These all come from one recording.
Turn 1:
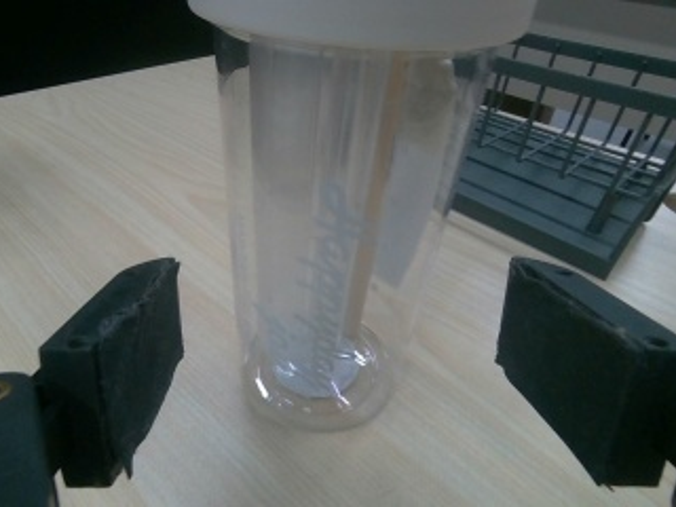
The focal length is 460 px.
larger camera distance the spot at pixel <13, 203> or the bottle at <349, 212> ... The spot at pixel <13, 203>
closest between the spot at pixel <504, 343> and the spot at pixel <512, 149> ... The spot at pixel <504, 343>
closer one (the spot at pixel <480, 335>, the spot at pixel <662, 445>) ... The spot at pixel <662, 445>
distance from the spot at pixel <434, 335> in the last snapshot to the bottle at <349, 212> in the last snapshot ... 130 mm
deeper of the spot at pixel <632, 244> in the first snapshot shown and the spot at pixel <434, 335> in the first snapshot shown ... The spot at pixel <632, 244> in the first snapshot shown
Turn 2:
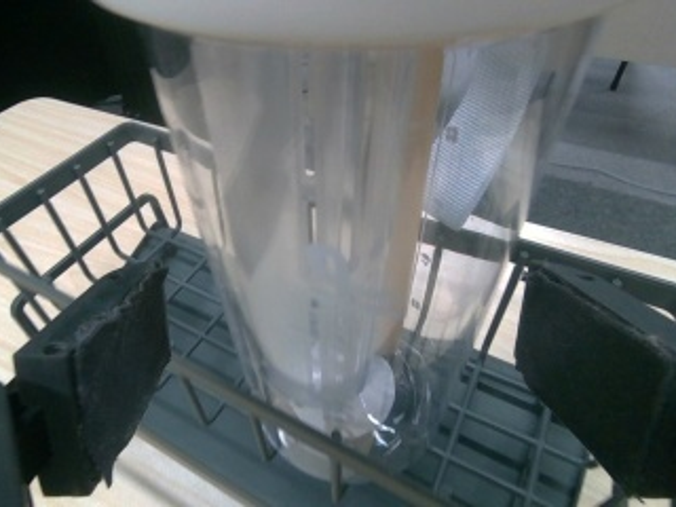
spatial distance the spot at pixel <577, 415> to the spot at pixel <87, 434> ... 80 mm
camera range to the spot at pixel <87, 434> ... 63 mm
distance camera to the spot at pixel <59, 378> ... 59 mm
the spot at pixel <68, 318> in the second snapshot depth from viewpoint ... 68 mm
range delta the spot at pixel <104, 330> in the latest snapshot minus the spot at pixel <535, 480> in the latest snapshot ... -107 mm
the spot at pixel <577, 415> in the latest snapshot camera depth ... 83 mm
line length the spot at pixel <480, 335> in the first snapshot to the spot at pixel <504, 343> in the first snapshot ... 147 mm
